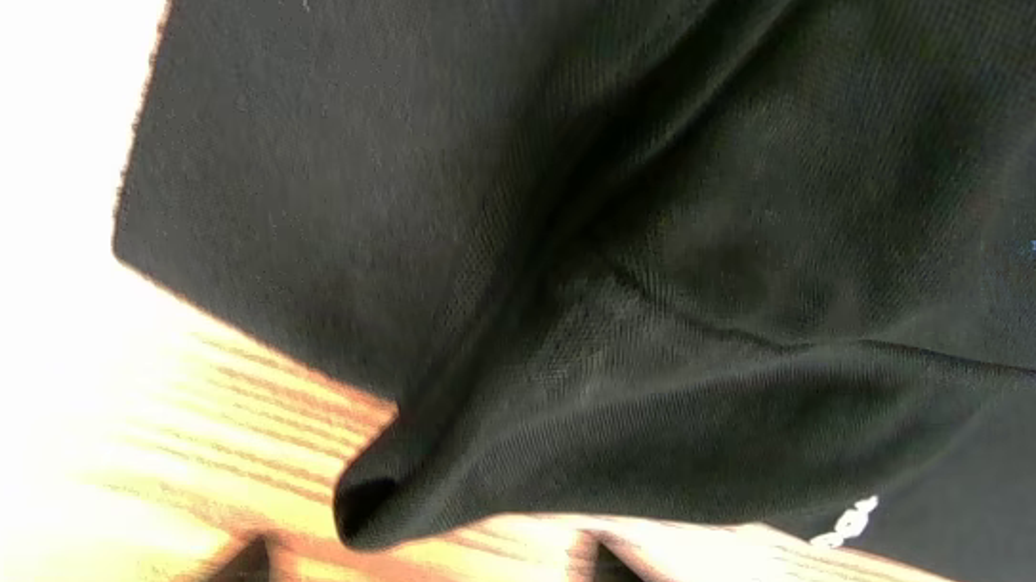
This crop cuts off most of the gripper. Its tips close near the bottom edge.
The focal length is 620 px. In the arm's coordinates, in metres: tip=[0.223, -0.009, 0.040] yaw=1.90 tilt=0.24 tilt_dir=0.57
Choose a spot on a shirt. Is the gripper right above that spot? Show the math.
Shirt: at (586, 224)
Spot straight below the gripper: (415, 334)
Error right in the image ~ 0.032 m
Error up in the image ~ 0.029 m
Image right, in the arm's axes = (cos(yaw), sin(yaw)) = (cos(1.90), sin(1.90)) = (-0.323, 0.946)
Image up, in the arm's axes = (-sin(yaw), cos(yaw)) = (-0.946, -0.323)
Move = error right * image right + error up * image up = 0.032 * (-0.323, 0.946) + 0.029 * (-0.946, -0.323) = (-0.038, 0.021) m
Goal = tip + move = (0.223, -0.009) + (-0.038, 0.021) = (0.185, 0.012) m
Length of the move = sqrt((-0.038)**2 + 0.021**2) = 0.043 m
Lined up (within 0.02 m)? 0.043 >= 0.02, so no
